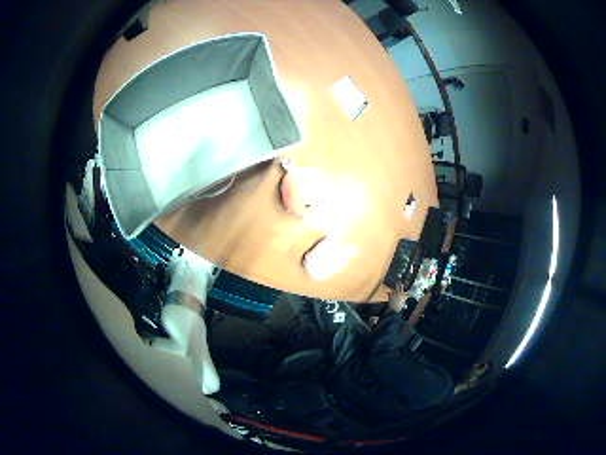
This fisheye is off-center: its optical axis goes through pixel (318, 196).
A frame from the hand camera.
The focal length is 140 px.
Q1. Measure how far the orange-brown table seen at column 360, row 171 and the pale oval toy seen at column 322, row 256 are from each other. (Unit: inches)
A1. 13.7 in

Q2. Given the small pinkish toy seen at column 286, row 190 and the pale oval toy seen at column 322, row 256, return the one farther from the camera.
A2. the pale oval toy

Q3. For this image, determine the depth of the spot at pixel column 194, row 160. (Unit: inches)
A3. 9.5 in

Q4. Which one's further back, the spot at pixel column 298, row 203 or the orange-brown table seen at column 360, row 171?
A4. the orange-brown table seen at column 360, row 171

